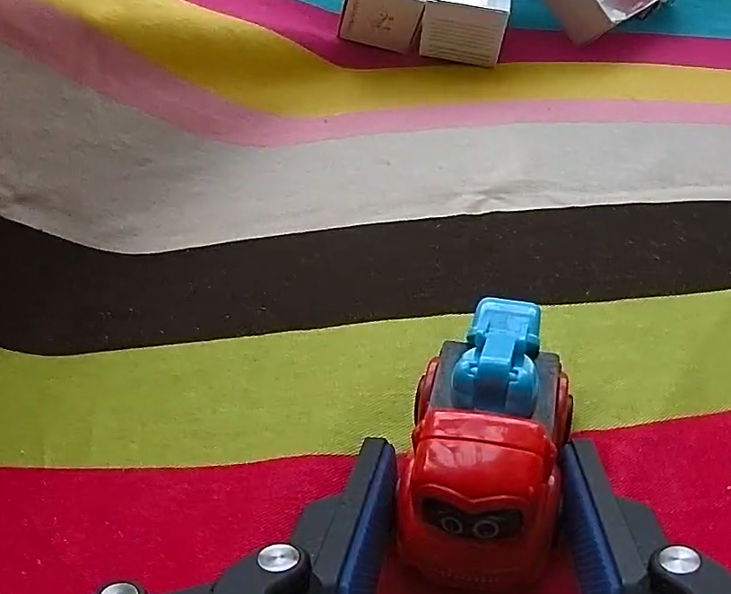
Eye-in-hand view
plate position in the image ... not in view
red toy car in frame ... yes
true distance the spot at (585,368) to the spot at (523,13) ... 9.0in
